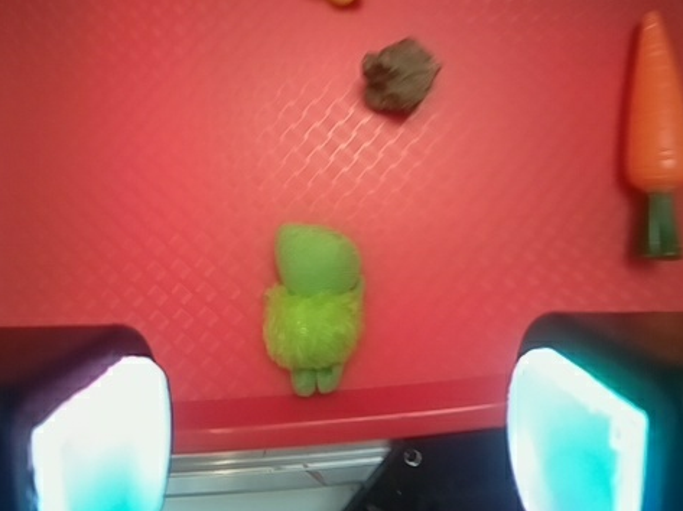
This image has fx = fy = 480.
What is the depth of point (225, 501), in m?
0.214
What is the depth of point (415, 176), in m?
0.234
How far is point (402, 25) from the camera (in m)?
0.246
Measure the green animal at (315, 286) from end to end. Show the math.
Actual size ≈ 7.6 cm
Opposite edges: (307, 395), (320, 226)
Apparent size = √((320 - 307)² + (395 - 226)²) = 169 px
